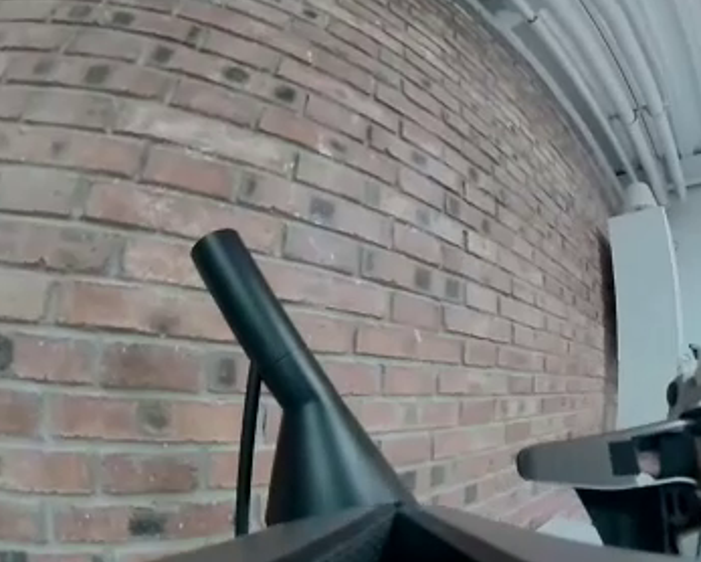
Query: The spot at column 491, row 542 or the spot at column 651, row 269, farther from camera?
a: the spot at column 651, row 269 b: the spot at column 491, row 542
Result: a
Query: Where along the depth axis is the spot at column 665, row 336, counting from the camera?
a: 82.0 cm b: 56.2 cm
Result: a
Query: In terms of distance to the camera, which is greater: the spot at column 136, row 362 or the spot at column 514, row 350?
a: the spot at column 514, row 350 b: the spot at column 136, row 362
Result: a
